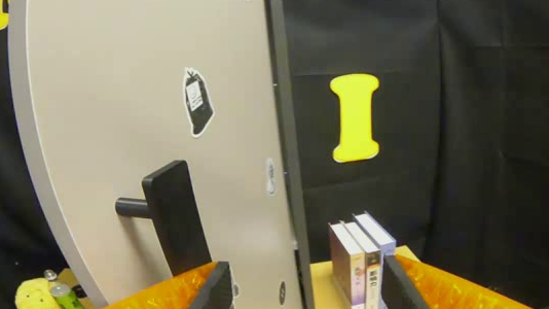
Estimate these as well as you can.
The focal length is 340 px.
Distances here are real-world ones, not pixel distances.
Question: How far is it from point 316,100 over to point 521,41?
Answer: 0.647 m

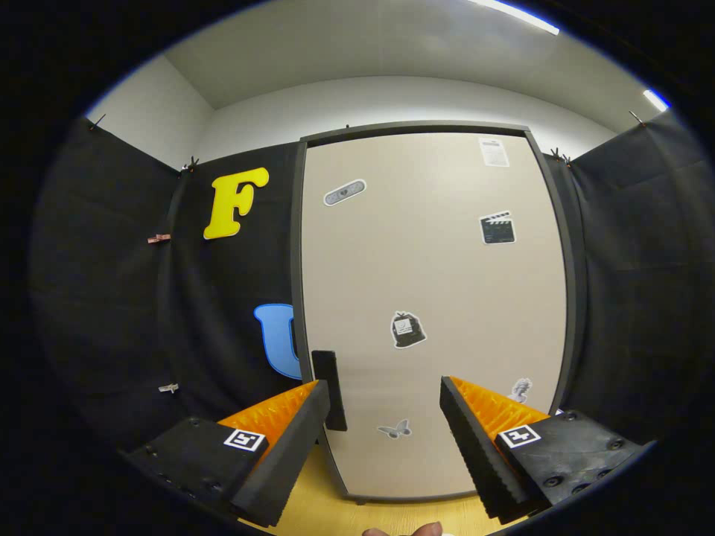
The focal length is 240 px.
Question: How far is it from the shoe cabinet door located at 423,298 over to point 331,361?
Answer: 0.158 m

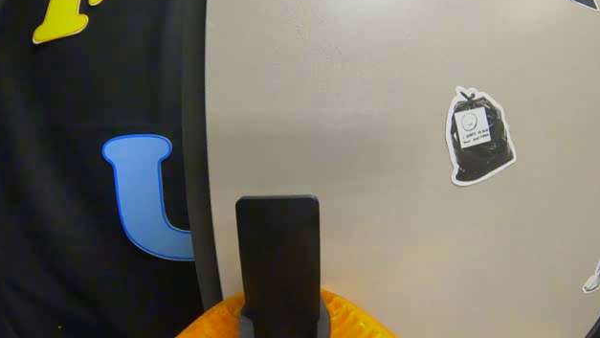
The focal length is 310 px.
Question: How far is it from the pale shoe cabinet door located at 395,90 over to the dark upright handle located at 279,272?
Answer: 0.121 m

